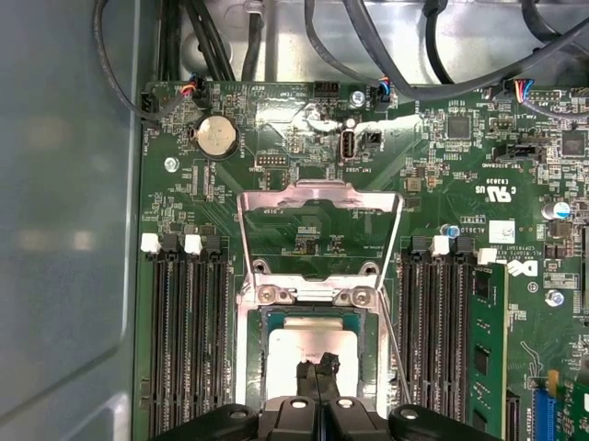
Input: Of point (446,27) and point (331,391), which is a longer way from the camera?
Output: Point (446,27).
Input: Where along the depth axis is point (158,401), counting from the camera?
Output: I'd estimate 18.4cm.
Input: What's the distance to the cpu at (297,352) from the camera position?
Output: I'd estimate 17.6cm.
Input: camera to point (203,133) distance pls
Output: It's 18.3cm away.
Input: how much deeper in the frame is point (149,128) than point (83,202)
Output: Approximately 4.6cm.
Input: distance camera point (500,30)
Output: The camera is 20.0cm from point (500,30).
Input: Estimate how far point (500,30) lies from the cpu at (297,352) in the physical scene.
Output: They're about 20.6cm apart.
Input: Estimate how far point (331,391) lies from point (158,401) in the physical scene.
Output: Just about 10.3cm.
